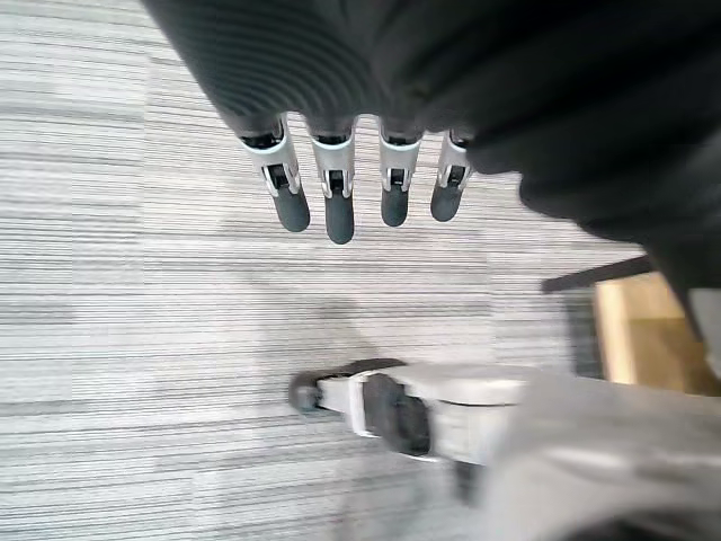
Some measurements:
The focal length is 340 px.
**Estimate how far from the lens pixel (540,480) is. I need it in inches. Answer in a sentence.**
Pixel (540,480) has a depth from the camera of 5.8 in.

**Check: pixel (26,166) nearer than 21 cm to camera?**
No.

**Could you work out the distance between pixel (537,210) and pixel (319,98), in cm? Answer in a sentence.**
The 3D distance between pixel (537,210) and pixel (319,98) comes to 5.4 cm.

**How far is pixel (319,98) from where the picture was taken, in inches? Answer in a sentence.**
Measured from the camera, pixel (319,98) is 2.8 in away.

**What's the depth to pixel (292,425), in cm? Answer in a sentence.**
The camera is separated from pixel (292,425) by 51.5 cm.

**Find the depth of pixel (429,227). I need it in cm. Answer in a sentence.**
The estimated depth of pixel (429,227) from the camera is 59.9 cm.

